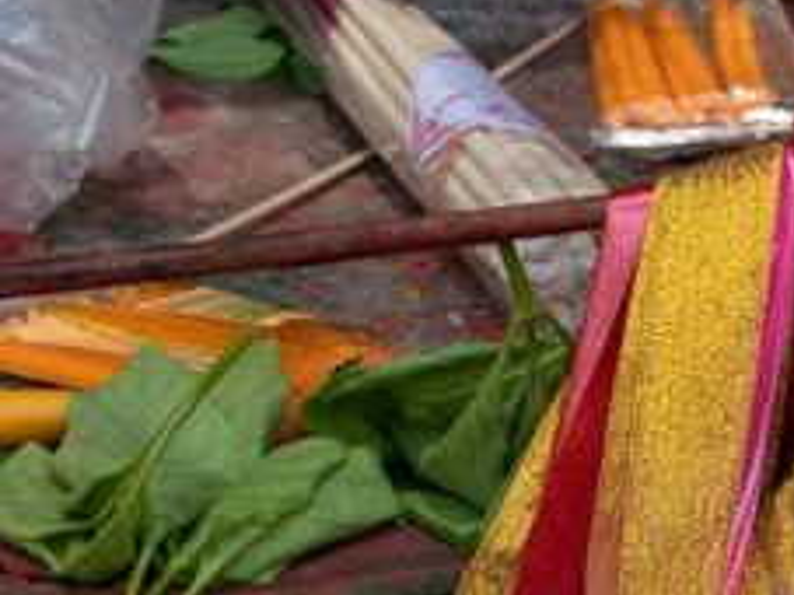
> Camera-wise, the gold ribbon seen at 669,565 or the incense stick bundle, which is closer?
the gold ribbon
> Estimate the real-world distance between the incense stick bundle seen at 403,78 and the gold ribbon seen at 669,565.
34 cm
